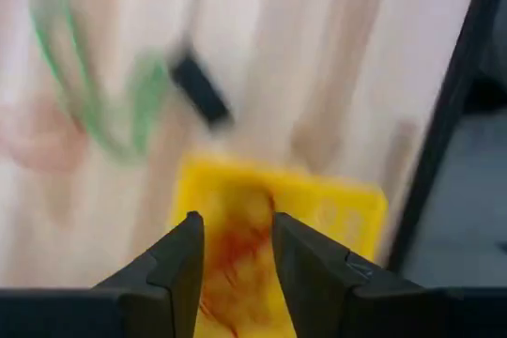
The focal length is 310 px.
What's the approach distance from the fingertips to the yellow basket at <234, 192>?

That'd be 0.098 m.

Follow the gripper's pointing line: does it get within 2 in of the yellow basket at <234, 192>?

yep

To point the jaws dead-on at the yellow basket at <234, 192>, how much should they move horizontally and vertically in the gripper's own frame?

Shift 0.006 m right and 0.030 m down.

